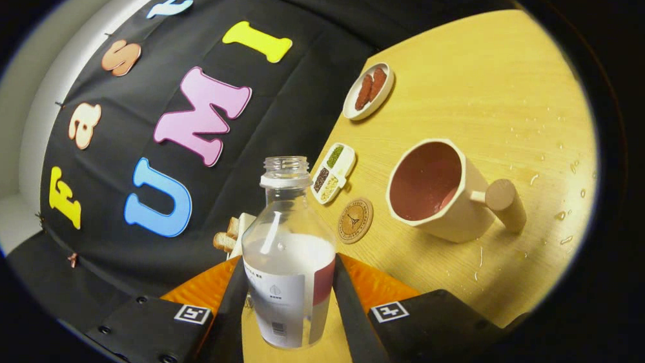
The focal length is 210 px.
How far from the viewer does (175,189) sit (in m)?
0.63

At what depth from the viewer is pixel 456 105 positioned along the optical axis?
294mm

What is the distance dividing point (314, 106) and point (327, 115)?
64 mm

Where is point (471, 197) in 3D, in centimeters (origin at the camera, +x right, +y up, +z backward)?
(10.5, -1.4, -12.1)

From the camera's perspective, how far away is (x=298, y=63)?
2.358ft

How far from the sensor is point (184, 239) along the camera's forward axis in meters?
0.66

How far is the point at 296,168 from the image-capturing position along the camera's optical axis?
0.387ft

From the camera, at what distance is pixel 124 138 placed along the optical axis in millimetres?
530

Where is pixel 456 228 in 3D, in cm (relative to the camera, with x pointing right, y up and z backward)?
(11.0, -4.5, -14.4)

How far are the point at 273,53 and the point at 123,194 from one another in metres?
0.89

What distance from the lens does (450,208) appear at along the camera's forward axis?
12.2 centimetres

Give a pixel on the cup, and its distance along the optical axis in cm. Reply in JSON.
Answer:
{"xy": [442, 189], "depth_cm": 20.1}

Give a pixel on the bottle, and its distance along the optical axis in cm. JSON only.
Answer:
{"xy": [288, 267], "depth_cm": 10.5}

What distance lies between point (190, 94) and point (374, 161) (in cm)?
68.3

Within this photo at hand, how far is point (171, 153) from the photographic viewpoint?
61.0 cm

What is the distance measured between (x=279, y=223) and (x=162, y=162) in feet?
2.43

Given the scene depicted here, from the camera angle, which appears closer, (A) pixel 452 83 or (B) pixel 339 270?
(B) pixel 339 270

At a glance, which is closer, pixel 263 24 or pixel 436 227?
pixel 436 227
